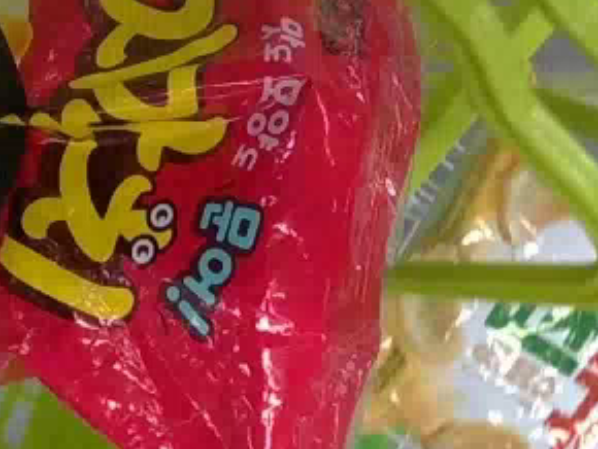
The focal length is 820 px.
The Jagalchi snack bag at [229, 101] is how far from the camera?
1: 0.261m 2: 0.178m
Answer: 2
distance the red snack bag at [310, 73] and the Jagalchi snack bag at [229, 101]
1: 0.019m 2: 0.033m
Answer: 1
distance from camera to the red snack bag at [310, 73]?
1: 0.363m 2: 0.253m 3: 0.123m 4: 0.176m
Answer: 4
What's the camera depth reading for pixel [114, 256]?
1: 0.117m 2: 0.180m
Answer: 2
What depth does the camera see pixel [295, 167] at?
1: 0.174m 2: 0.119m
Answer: 1
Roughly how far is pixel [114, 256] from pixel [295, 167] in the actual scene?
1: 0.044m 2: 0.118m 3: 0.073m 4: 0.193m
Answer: 1
